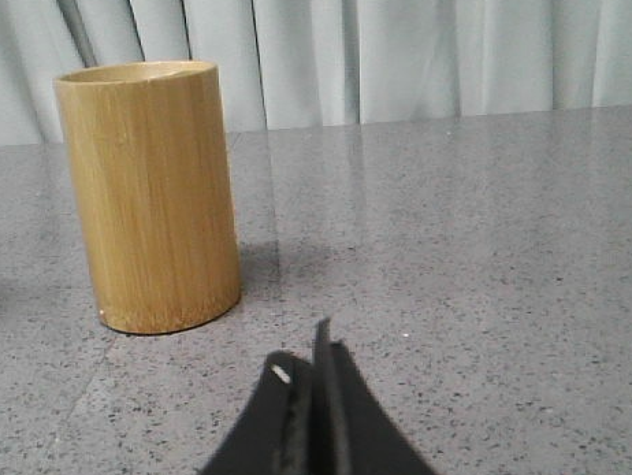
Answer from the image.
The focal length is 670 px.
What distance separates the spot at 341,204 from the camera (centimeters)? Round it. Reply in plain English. The camera sees the spot at 341,204 at a depth of 52 centimeters.
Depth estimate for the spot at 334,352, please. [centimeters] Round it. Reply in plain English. The distance from the camera to the spot at 334,352 is 11 centimeters.
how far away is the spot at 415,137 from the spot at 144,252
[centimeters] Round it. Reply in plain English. A string stretched from the spot at 144,252 to the spot at 415,137 would measure 42 centimeters.
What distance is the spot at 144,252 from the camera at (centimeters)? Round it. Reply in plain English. The distance from the camera to the spot at 144,252 is 33 centimeters.
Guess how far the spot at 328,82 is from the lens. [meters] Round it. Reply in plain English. The distance from the camera to the spot at 328,82 is 0.76 meters.
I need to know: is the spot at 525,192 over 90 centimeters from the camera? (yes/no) No
